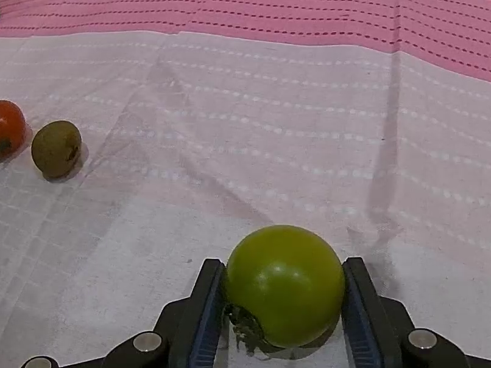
Could you tell me whether the green tomato would fit into a gap 2 cm wide? (Y/N)
N
how far away is the round brownish-green kiwi-like fruit seen at x=57, y=143 from the green tomato seen at x=284, y=275
12.1 cm
Which one is less deep in the scene, the green tomato or the round brownish-green kiwi-like fruit seen at x=57, y=143?
the green tomato
